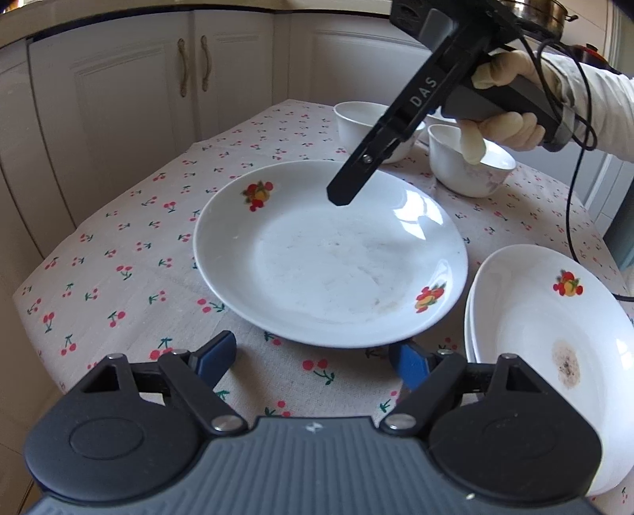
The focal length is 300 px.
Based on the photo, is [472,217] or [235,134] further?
[235,134]

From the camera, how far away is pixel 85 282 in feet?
0.586

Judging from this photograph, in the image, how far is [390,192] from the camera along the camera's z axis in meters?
0.242

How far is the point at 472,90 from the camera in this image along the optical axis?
0.530ft

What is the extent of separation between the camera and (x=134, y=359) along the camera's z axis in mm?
145

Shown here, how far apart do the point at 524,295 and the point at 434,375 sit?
0.499 ft

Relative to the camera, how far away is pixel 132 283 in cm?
18.4

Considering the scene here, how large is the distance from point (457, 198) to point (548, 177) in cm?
30.0

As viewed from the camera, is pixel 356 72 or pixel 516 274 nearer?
pixel 516 274

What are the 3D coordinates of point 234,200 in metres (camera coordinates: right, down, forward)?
(-0.061, -0.051, 0.218)

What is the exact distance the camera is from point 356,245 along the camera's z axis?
0.730ft

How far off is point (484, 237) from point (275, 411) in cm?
23.4

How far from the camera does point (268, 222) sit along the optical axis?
235mm

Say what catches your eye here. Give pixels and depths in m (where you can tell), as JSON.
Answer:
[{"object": "plain round ceramic bowls", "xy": [469, 166]}, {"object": "cherry tablecloth", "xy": [130, 254], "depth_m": 0.203}, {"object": "round white ceramic plate", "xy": [330, 254], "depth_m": 0.216}]

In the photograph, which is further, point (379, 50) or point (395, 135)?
point (379, 50)

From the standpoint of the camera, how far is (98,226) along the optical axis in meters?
0.224

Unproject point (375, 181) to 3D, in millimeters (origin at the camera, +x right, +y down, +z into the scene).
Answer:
(53, -74, 248)

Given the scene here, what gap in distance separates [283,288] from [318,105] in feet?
1.478
